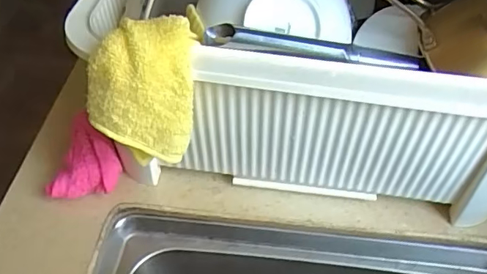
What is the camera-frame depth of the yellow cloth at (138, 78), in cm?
39.4
